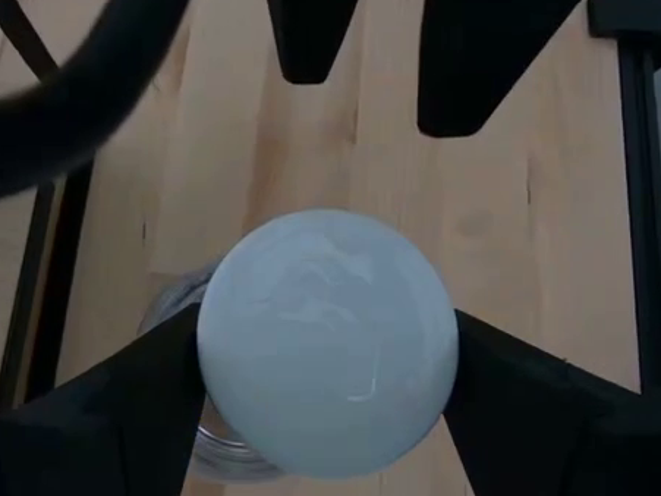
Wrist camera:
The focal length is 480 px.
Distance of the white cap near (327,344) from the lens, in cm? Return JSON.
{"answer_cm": 8.5}
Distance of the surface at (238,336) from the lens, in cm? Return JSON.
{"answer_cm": 8.5}
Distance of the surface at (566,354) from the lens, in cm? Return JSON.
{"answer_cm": 24.4}
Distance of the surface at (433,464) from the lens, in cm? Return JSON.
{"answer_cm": 22.0}
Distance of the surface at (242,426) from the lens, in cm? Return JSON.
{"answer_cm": 8.2}
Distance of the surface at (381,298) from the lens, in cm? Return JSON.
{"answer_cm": 8.9}
